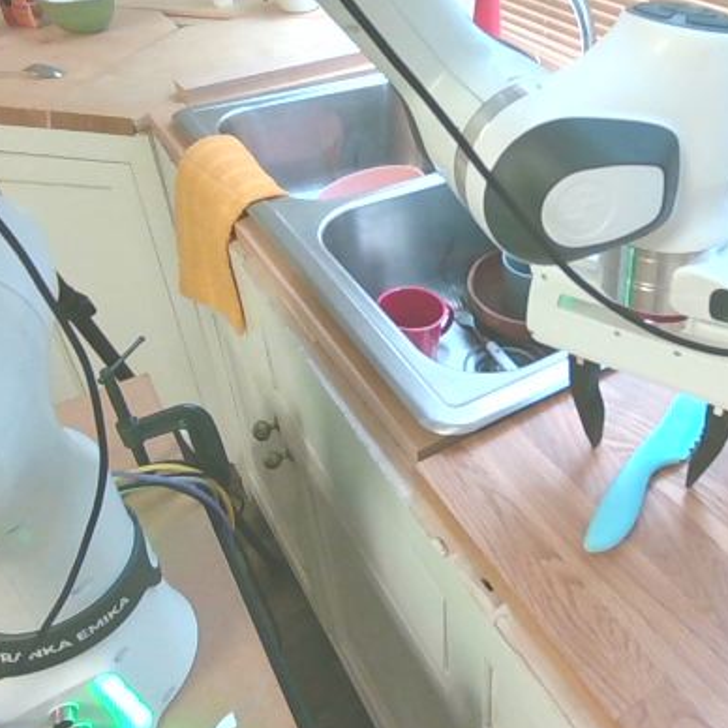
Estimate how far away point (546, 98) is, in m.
0.383
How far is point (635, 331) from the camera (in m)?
0.513
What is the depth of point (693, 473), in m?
0.556
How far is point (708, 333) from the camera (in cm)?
46.5
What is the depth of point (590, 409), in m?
0.589
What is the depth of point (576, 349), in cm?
55.5
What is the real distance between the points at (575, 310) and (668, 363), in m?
0.076
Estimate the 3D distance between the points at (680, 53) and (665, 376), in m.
0.228
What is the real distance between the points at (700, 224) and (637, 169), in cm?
7.7
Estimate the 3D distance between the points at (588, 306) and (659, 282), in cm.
8.7
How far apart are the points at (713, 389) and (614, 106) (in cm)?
21.7
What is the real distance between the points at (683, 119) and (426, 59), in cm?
15.6
